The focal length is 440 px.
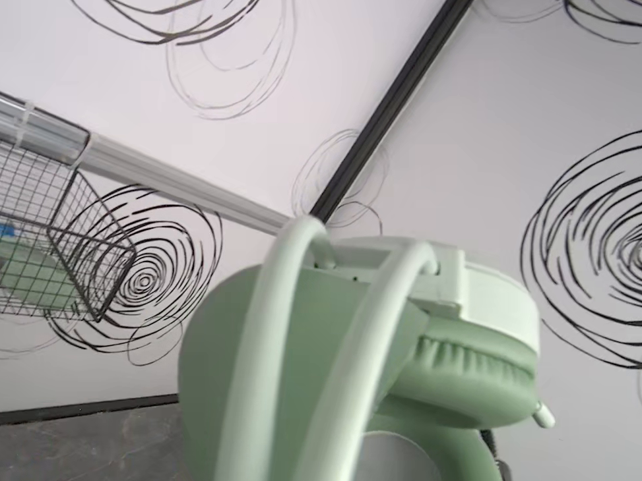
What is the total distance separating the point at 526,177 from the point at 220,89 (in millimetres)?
491

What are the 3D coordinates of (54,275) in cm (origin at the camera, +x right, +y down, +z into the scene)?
(-23.6, 2.7, 35.0)

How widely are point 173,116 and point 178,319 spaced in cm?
37.6

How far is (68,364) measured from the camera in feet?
2.115

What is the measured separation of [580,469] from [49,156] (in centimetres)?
78.6

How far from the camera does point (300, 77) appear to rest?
70.6 centimetres

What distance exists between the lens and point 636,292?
0.701 metres

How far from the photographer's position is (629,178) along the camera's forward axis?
734mm

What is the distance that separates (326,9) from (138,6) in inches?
11.44

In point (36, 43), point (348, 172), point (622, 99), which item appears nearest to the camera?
point (36, 43)

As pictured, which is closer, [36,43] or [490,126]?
[36,43]

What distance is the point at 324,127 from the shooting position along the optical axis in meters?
0.815

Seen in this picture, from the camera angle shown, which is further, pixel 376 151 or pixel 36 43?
pixel 376 151

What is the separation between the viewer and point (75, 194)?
521 mm

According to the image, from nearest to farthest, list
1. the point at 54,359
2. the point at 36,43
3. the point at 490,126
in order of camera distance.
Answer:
1. the point at 36,43
2. the point at 54,359
3. the point at 490,126

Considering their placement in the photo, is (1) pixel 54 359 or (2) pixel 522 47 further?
(2) pixel 522 47

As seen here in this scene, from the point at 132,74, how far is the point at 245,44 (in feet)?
0.530

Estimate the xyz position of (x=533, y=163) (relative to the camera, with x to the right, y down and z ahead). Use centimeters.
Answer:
(31.1, -10.5, 79.1)

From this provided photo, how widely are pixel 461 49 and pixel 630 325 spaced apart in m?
0.486

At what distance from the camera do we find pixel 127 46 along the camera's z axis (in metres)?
0.479

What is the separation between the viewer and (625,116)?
2.471ft

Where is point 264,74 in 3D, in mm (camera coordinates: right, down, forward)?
(-87, -217, 651)

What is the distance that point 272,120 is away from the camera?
710 mm
